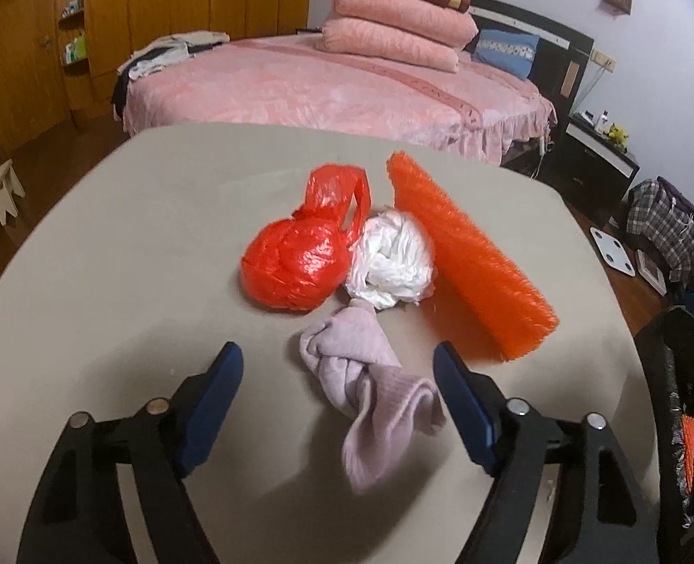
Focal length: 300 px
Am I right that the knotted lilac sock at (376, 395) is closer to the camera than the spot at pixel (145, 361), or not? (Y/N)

Y

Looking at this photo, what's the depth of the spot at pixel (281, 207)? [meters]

0.219 m

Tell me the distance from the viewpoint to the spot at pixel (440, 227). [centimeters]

15.1 cm

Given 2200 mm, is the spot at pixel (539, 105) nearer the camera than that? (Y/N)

Y

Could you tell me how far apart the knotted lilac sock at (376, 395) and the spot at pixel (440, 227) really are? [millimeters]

92 mm

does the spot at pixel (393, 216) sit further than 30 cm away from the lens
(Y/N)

N

